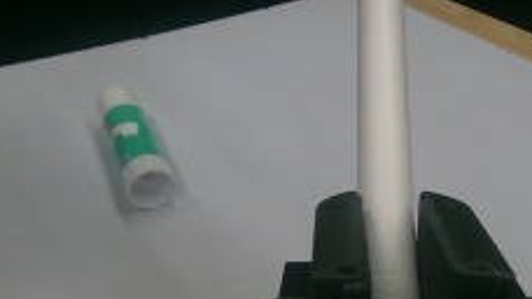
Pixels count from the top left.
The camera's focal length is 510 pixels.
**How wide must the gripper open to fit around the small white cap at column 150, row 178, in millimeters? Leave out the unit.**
23

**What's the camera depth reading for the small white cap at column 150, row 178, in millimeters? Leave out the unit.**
260

